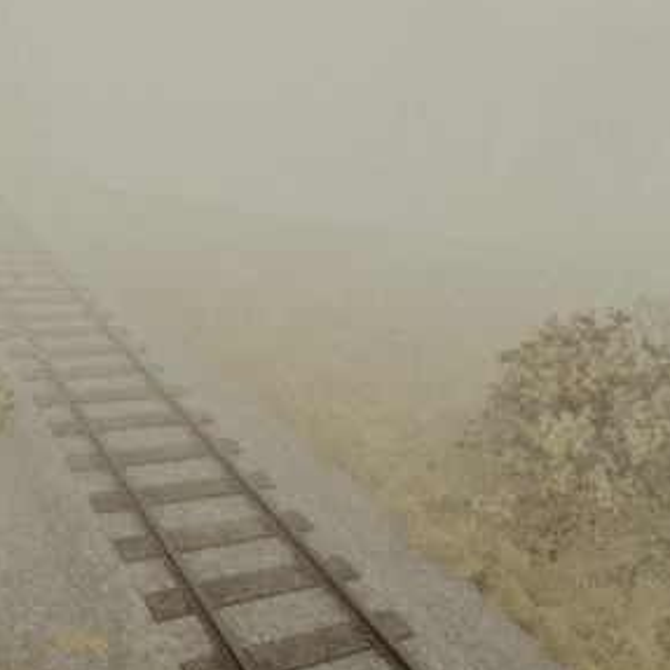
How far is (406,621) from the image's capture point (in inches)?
311

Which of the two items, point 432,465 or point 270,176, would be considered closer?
point 432,465

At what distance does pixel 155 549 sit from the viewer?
8.12 m

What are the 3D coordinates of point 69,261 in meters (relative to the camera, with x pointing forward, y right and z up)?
(19.15, -6.93, 1.85)

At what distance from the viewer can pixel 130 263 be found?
20882 mm

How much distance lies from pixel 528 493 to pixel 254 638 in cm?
633

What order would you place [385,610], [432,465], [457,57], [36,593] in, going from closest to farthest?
[36,593] < [385,610] < [432,465] < [457,57]

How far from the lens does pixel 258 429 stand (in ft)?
39.6

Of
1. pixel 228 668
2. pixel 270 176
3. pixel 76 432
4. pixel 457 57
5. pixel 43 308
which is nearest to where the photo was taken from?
pixel 228 668

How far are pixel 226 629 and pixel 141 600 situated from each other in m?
1.07

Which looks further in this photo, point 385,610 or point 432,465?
point 432,465

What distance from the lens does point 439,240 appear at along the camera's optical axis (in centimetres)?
3159

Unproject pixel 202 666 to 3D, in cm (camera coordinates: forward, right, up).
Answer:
(657, -125, -310)

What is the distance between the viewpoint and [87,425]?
33.9 feet

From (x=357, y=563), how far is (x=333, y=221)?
2823 centimetres

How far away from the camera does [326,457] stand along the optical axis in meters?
11.4

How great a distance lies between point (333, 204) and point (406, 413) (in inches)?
1090

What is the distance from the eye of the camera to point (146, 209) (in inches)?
1122
